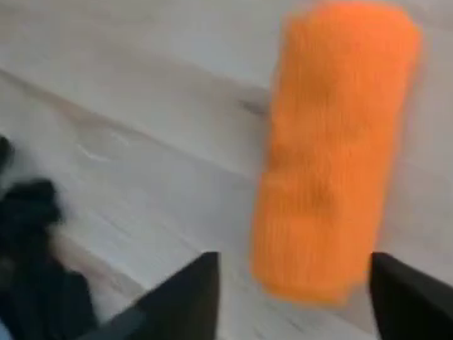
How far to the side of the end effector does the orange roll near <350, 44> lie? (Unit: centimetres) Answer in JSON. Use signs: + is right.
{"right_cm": 2.0}
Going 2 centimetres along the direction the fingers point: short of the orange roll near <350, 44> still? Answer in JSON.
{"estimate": true}
